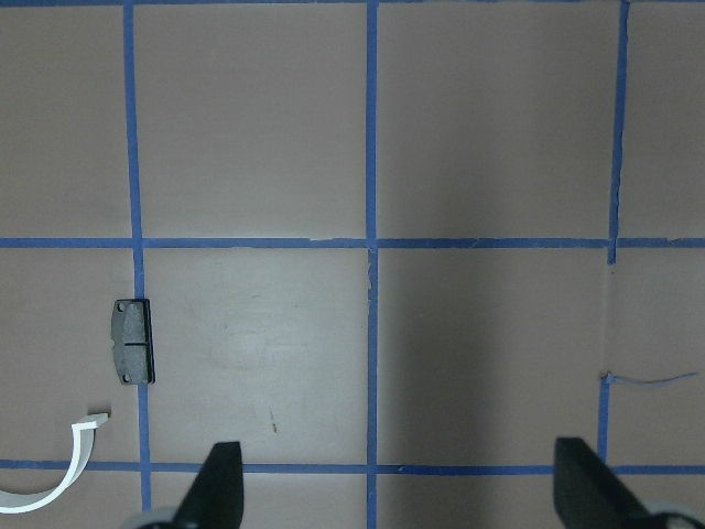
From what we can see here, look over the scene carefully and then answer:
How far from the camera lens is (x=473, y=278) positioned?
1.703ft

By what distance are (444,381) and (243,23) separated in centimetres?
41.1

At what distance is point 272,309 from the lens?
0.53m

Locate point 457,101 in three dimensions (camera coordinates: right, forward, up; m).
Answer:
(0.101, 0.503, 0.162)

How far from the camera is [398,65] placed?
0.50 meters

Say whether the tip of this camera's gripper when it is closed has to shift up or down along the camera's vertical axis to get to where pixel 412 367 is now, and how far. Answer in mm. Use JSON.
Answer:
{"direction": "down", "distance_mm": 47}

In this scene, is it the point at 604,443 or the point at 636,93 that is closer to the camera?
the point at 636,93

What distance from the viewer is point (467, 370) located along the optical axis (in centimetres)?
52.8

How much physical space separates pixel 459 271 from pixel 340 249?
0.12m

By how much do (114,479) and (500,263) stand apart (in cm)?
46.7

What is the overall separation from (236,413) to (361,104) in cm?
34.3

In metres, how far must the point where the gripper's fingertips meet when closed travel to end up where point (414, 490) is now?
0.42

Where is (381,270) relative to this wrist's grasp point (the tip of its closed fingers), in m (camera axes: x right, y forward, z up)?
(0.014, 0.360, 0.053)

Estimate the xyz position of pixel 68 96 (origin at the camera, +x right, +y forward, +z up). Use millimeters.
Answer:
(-286, 508, 170)

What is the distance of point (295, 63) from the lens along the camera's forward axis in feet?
1.65

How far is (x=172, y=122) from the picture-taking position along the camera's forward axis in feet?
1.67

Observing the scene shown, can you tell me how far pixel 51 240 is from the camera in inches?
20.52

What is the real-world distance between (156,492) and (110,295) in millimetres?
216

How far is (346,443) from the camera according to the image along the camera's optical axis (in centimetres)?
53.8

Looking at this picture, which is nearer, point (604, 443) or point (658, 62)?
point (658, 62)

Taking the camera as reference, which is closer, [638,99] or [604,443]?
[638,99]

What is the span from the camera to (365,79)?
50.2 cm

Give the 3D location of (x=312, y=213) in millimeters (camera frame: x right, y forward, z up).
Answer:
(-44, 515, 54)

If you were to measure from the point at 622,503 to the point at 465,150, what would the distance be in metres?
0.43

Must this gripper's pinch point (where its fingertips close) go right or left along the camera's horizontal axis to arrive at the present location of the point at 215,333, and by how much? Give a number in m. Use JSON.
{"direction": "left", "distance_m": 0.157}
